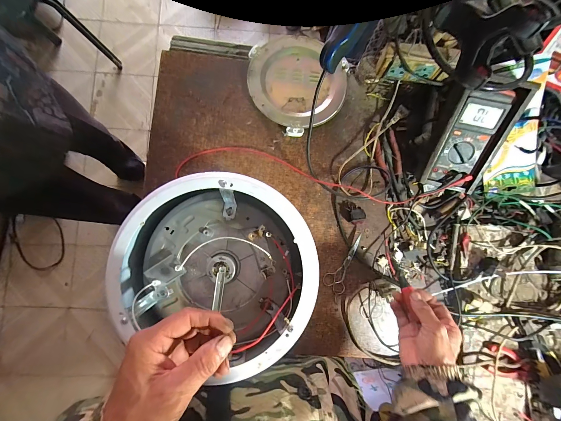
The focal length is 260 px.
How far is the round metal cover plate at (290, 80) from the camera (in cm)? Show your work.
Edge pixels: (295, 35), (295, 137)
Real size across the view ≈ 21.2 cm
Size in pixels = 137 − 35 = 102 px
Depth = focal length × real size / size in pixels = 260 × 21.2 / 102 = 54.0 cm
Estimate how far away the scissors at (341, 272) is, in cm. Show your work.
Edge pixels: (361, 235), (322, 282)
Real size across the view ≈ 12.0 cm
Size in pixels = √((361 − 322)² + (282 − 235)²) = 61 px
Depth = focal length × real size / size in pixels = 260 × 12.0 / 61 = 51.1 cm
